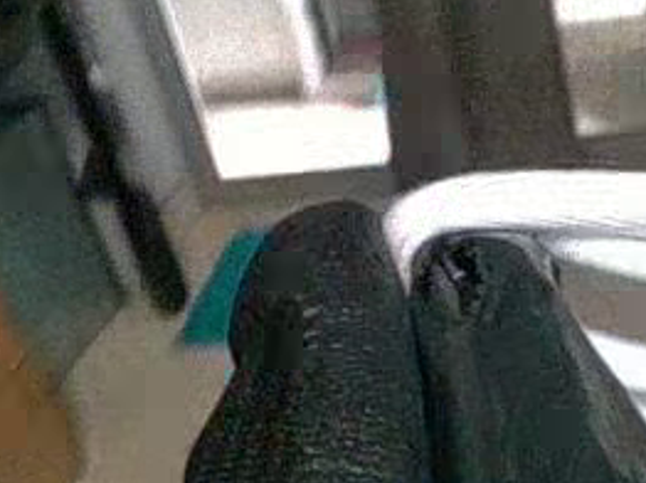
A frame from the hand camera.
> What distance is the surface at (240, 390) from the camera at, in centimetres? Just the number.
8.3
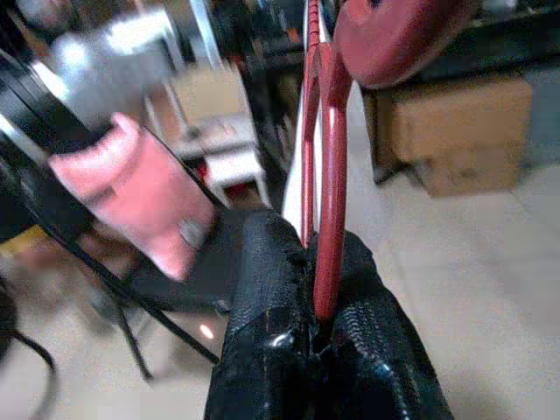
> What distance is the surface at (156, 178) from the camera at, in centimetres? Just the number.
82.2
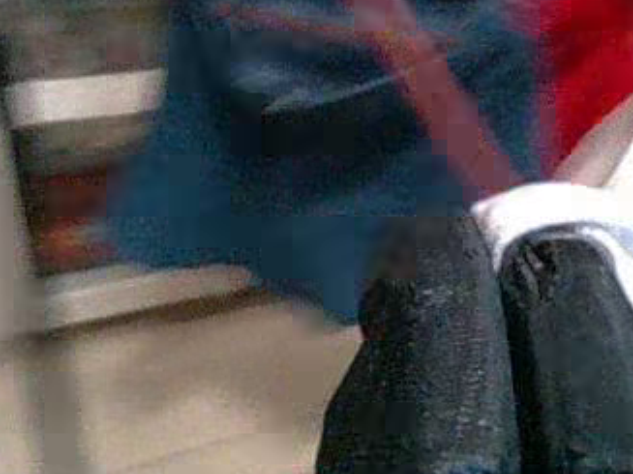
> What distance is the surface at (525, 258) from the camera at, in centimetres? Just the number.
7.3
